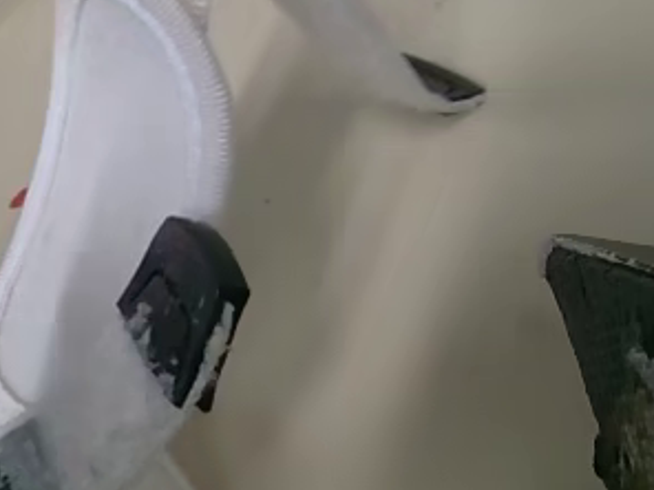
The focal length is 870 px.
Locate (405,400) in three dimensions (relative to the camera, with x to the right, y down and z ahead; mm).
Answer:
(15, 30, 173)

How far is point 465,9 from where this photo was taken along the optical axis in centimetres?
22.6

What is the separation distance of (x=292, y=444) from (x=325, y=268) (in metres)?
0.04

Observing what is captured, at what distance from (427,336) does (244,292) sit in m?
0.09

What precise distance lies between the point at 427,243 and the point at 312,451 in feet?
0.17

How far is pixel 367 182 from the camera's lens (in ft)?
0.68

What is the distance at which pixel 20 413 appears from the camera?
117 millimetres

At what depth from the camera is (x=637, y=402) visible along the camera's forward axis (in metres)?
0.09

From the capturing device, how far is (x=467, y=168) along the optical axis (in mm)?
199

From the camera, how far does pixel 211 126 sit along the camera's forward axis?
12.5cm

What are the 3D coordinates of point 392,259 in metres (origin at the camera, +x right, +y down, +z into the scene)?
(0.014, 0.003, 0.193)

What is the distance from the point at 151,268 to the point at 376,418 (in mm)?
73

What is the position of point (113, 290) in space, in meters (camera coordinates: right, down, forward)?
(-0.033, 0.007, 0.130)

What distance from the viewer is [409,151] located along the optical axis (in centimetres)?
20.8

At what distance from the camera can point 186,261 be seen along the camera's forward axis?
104 mm

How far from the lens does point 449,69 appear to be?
8.53 inches
